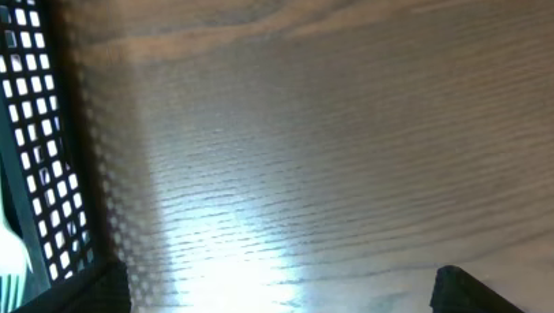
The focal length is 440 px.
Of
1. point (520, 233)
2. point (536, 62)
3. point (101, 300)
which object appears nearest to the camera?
point (101, 300)

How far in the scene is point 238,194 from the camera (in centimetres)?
29.5

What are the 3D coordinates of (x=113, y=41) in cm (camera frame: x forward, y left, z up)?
(27.5, 10.3, 7.2)

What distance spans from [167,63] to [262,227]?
0.406 ft

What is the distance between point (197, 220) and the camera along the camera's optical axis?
30.1 centimetres

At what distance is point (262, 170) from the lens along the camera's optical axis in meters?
0.290

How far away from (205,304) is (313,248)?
8.7 centimetres

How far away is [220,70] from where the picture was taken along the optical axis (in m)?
0.276

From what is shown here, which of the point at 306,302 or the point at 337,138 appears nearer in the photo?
the point at 337,138

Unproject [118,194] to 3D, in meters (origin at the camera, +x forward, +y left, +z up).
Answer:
(0.300, 0.107, -0.026)

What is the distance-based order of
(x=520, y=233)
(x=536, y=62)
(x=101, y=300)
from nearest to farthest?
1. (x=101, y=300)
2. (x=536, y=62)
3. (x=520, y=233)

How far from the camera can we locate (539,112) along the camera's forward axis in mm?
271

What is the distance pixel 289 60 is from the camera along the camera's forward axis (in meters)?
0.272

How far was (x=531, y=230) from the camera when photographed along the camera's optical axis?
0.950 feet

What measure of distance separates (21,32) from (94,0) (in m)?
0.052

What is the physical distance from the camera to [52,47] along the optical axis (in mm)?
271

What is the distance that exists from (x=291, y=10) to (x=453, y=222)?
0.562ft

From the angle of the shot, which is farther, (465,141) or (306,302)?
(306,302)

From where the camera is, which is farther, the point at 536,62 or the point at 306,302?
the point at 306,302

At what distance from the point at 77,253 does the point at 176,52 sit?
0.136 meters

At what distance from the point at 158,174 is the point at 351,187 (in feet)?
0.416

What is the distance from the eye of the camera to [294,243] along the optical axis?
0.987 ft

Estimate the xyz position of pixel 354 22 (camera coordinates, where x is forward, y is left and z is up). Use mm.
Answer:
(265, -47, 81)
